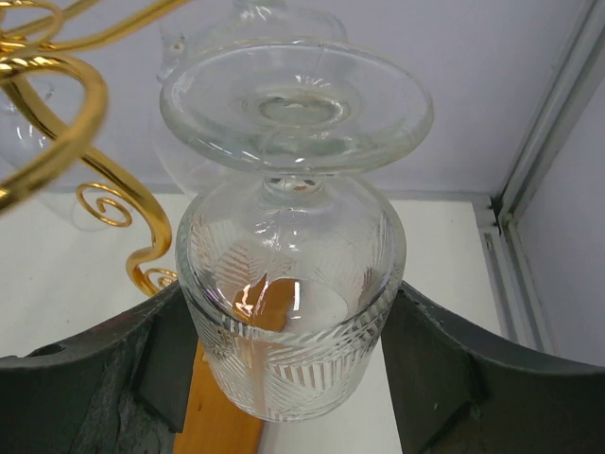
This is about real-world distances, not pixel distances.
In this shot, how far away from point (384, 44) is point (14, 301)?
51.7 centimetres

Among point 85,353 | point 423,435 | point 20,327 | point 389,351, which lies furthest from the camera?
point 20,327

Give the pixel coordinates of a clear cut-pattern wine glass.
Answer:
(284, 255)

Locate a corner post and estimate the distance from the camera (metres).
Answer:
(539, 142), 0.424 metres

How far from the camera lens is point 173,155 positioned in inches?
20.96

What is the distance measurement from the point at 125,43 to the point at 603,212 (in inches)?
20.34

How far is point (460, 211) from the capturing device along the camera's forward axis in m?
0.475

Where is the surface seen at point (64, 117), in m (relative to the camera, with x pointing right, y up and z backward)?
(-0.327, 0.154, -0.504)

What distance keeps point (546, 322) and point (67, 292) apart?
1.807 feet

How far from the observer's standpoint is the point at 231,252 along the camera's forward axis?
105mm

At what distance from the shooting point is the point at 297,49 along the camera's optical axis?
9.4 cm

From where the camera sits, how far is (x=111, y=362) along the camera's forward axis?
73mm

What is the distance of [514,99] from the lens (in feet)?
1.346

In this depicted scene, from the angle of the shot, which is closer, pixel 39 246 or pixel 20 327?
pixel 20 327

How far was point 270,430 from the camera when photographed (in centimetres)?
33.0

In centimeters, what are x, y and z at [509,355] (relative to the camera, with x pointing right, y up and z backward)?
(4.0, -2.4, -7.1)

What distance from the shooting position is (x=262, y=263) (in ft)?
0.343

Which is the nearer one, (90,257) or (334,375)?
(334,375)

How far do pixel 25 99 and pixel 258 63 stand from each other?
0.376 ft
